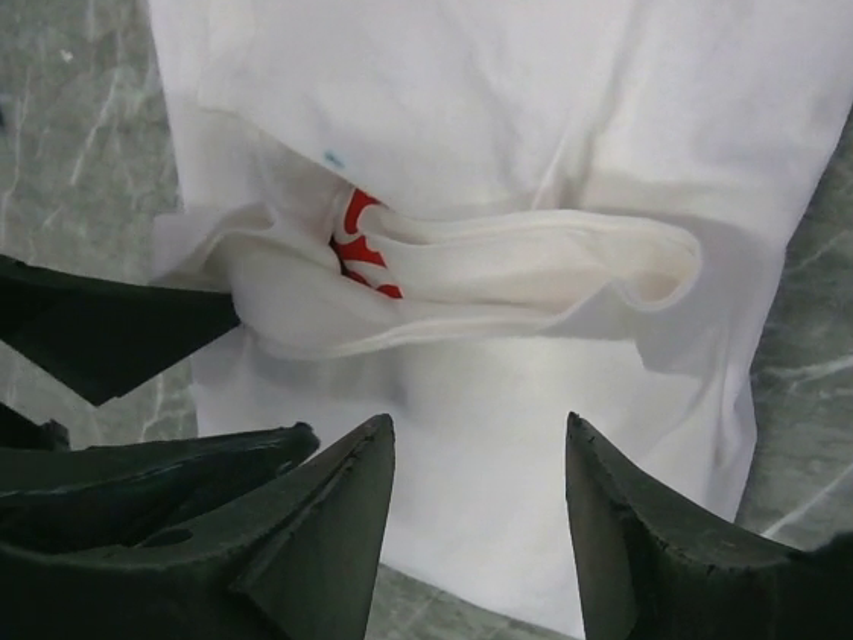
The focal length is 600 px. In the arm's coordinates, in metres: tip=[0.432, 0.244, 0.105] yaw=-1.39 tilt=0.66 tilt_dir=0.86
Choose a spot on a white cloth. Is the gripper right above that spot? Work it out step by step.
White cloth: at (532, 114)
Where the gripper would land: (568, 345)
Error right in the image ≈ -0.018 m
Error up in the image ≈ 0.072 m
Image right, in the arm's axes = (cos(yaw), sin(yaw)) = (cos(-1.39), sin(-1.39)) = (0.180, -0.984)
Image up, in the arm's axes = (-sin(yaw), cos(yaw)) = (0.984, 0.180)
Move = error right · image right + error up · image up = -0.018 · (0.180, -0.984) + 0.072 · (0.984, 0.180) = (0.068, 0.031) m
Target = tip + move = (0.432, 0.244) + (0.068, 0.031) = (0.500, 0.275) m
Distance to move = √(0.068² + 0.031²) = 0.075 m
Lined up (within 0.02 m)? 0.075 ≥ 0.02, so no
